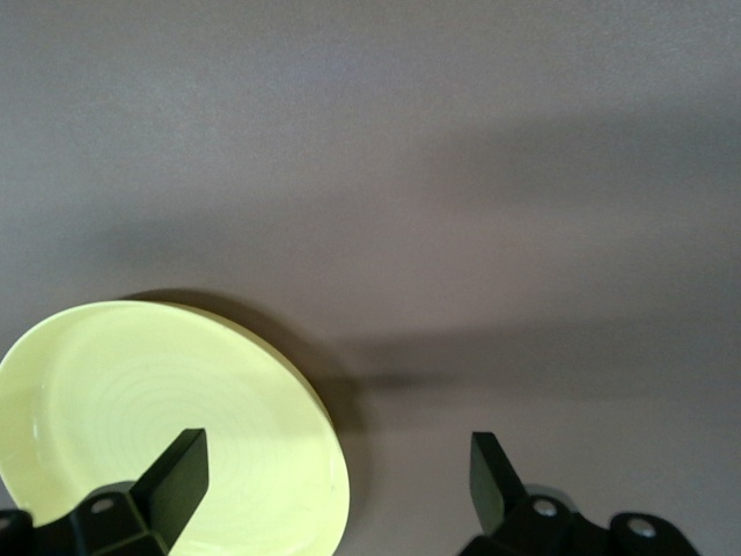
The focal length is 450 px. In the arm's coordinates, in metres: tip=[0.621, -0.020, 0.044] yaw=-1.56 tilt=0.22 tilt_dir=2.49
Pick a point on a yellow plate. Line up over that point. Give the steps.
Yellow plate: pixel (151, 393)
Spot straight below the gripper: (362, 380)
Error right in the image ≈ -0.106 m
Error up in the image ≈ -0.012 m
Image right, in the arm's axes = (cos(yaw), sin(yaw)) = (cos(-1.56), sin(-1.56)) = (0.011, -1.000)
Image up, in the arm's axes = (-sin(yaw), cos(yaw)) = (1.000, 0.011)
Move = error right × image right + error up × image up = -0.106 × (0.011, -1.000) + (-0.012) × (1.000, 0.011) = (-0.013, 0.106) m
Target = tip + move = (0.621, -0.020) + (-0.013, 0.106) = (0.608, 0.086) m
Length of the move = √((-0.013)² + 0.106²) = 0.107 m
Lined up to begin with (within 0.02 m)? 0.107 ≥ 0.02, so no
